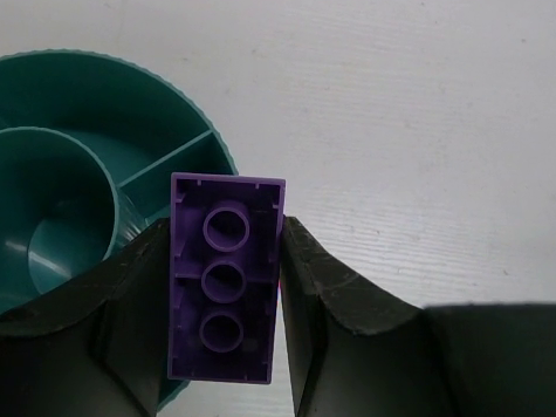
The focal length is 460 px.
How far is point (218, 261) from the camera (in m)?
0.129
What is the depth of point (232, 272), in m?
0.136
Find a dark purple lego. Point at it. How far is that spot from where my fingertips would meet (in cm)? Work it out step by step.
Where the fingertips would meet: pixel (224, 226), depth ≈ 14.9 cm
Dark purple lego: pixel (227, 217), depth ≈ 13.6 cm
Ahead = object depth − fingertip depth = 13.6 − 14.9 = -1.3 cm
Right of the fingertips ≈ 0.2 cm
Down from the fingertips ≈ -0.4 cm
Distance = √(ahead² + right² + down²) = √((-1.3)² + 0.2² + (-0.4)²) = 1.4 cm
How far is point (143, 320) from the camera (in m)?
0.099
